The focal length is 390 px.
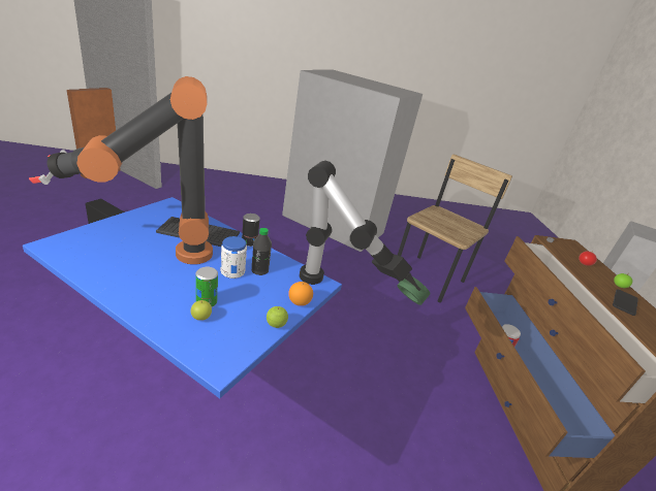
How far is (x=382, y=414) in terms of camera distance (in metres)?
1.807

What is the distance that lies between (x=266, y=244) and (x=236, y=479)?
0.891m

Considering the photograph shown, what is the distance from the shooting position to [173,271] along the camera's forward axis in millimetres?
1367

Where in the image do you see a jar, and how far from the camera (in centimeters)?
(233, 257), 133.9 centimeters

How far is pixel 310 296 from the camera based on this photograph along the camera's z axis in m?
1.299

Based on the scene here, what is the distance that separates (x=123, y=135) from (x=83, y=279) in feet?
1.633

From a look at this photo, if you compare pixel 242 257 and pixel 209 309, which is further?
pixel 242 257

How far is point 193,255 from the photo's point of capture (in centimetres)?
141.2

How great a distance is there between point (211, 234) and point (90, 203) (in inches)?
54.31

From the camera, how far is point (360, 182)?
278.8 centimetres

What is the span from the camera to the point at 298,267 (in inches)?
59.79

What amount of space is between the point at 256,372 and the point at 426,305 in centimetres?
122.9

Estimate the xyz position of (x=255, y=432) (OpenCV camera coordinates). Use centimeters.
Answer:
(-30.2, 78.4, 162.4)

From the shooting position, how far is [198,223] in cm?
134.7

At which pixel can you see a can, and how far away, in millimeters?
(250,228), 1541 millimeters

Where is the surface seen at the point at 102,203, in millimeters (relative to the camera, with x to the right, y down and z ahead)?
(-1445, -268, 2494)

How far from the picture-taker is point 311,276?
1.423m

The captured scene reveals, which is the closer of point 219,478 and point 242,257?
point 242,257

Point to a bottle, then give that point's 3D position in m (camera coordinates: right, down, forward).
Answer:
(261,253), at (-0.236, 0.028, 1.385)

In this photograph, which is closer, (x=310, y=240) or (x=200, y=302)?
(x=200, y=302)
